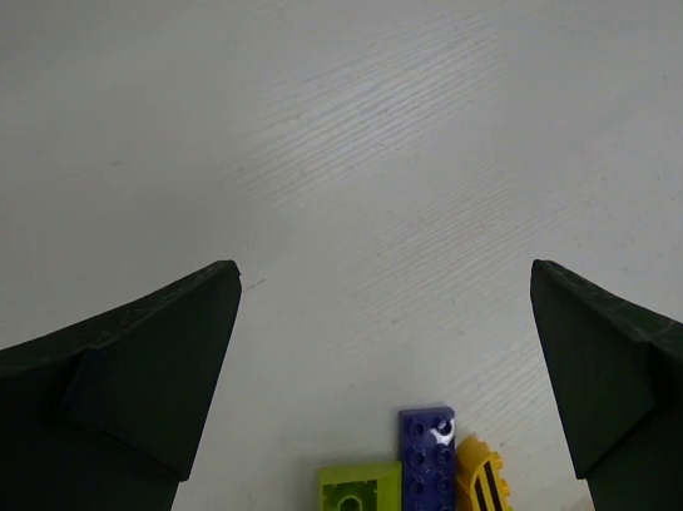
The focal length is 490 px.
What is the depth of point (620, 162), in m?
0.34
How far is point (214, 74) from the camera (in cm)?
27.6
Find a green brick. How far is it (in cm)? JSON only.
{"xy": [360, 486], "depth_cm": 25.9}
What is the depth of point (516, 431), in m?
0.30
